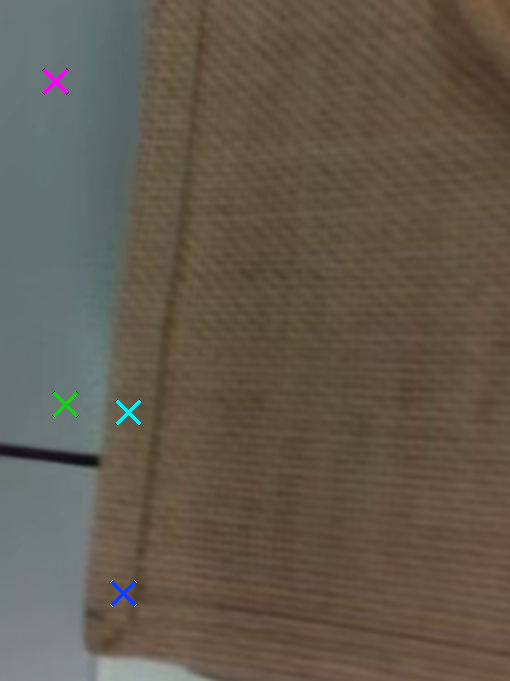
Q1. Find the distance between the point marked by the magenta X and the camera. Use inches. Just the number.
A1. 10.9

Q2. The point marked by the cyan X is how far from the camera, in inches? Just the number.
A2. 10.1

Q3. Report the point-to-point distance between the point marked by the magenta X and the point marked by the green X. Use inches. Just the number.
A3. 3.3

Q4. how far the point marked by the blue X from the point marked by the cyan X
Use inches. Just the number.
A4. 1.7

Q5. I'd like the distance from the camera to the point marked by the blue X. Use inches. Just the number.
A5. 9.9

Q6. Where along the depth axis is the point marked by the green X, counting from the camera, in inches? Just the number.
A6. 11.0

